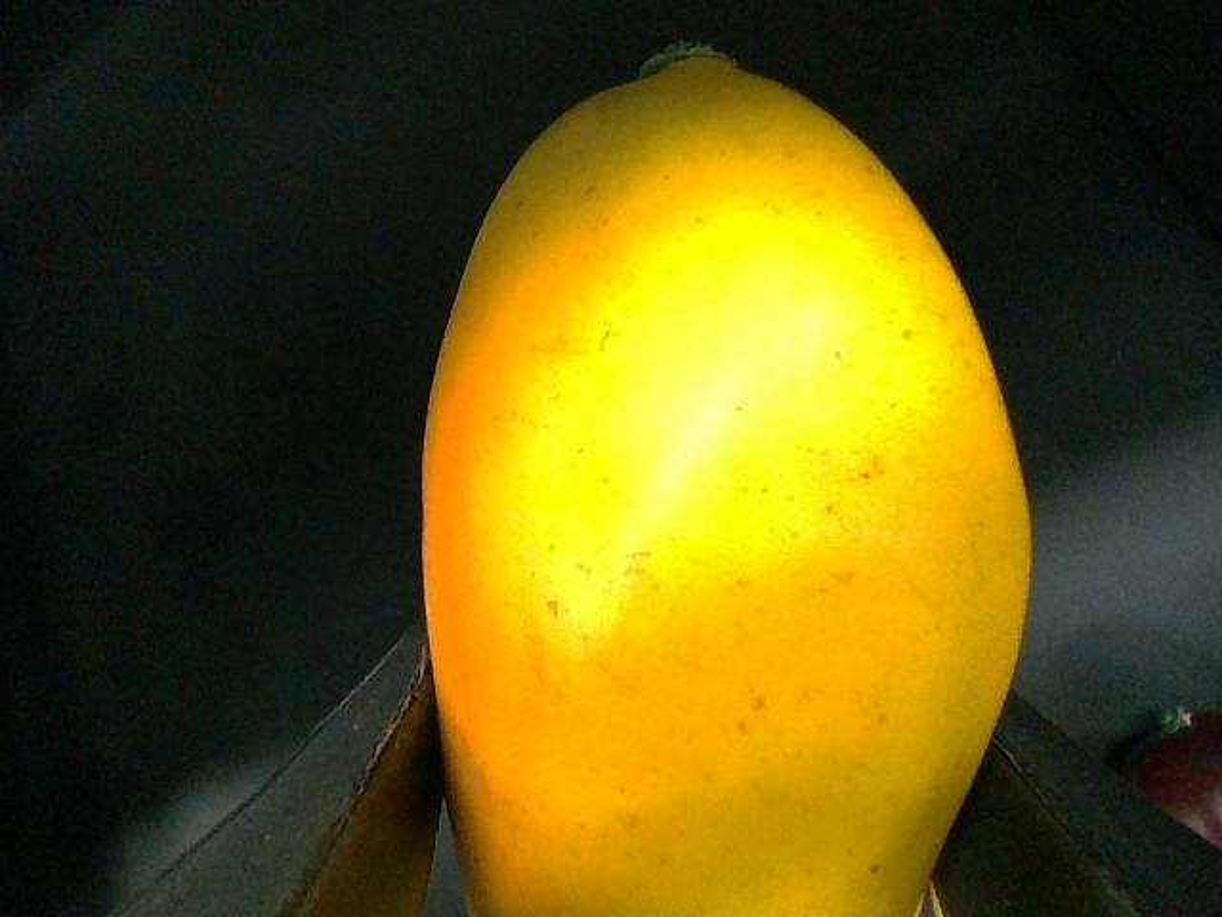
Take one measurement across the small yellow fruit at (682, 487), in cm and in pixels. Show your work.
Actual size ~ 5.6 cm
Edges: (424, 487), (1022, 487)
Size in pixels = 1022 - 424 = 598 px
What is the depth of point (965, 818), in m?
0.077
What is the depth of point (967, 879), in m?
0.077
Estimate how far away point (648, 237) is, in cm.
6.4
